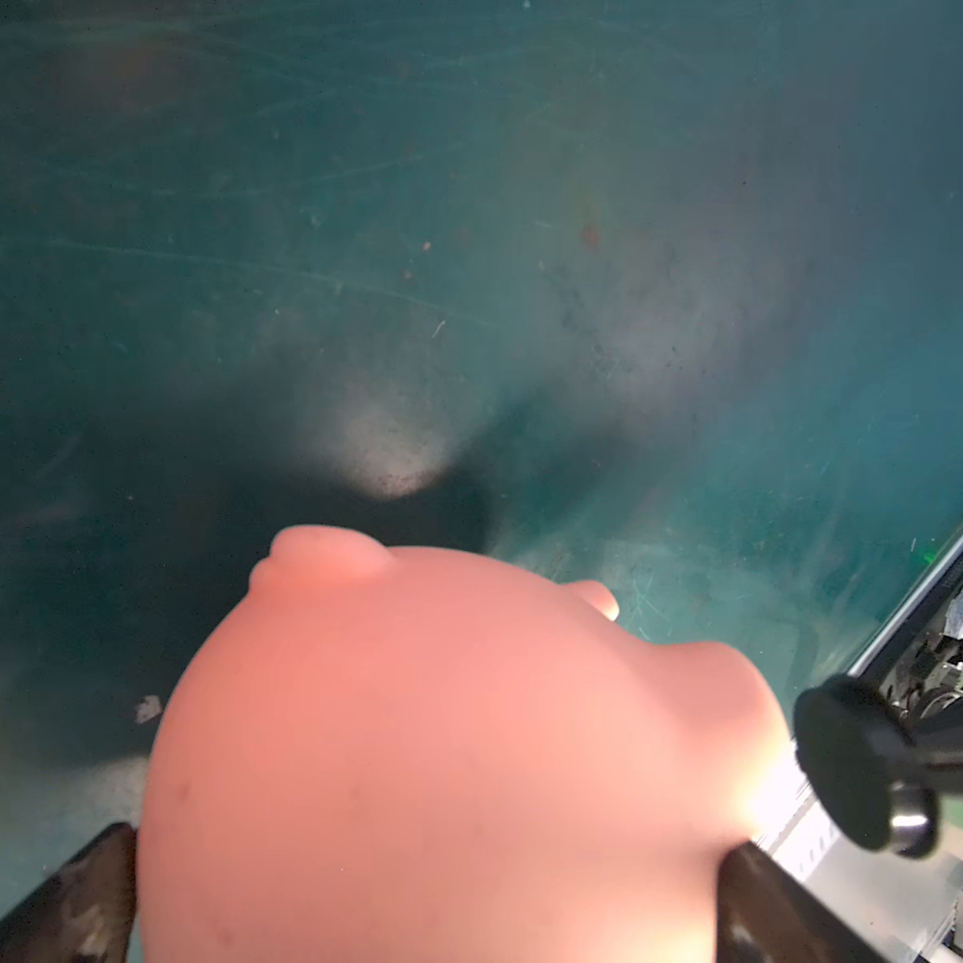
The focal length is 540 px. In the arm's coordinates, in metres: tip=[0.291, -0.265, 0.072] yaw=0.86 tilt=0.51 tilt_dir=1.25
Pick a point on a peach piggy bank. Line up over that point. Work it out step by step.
Peach piggy bank: at (446, 776)
Going straight down, the gripper lands at: (315, 643)
Offset right in the image: about -0.004 m
Offset up in the image: about 0.022 m (as if seen from straight overhead; perspective puts the point's pixel below the landing spot)
Image right, in the arm's axes = (cos(yaw), sin(yaw)) = (cos(0.86), sin(0.86)) = (0.652, 0.758)
Image up, in the arm's axes = (-sin(yaw), cos(yaw)) = (-0.758, 0.652)
Move = offset right * image right + offset up * image up = -0.004 * (0.652, 0.758) + 0.022 * (-0.758, 0.652) = (-0.019, 0.011) m
New position = tip + move = (0.291, -0.265) + (-0.019, 0.011) = (0.272, -0.254) m
Length of the move = sqrt((-0.019)^2 + 0.011^2) = 0.022 m
Lined up already (within 0.02 m)? 0.022 >= 0.02, so no
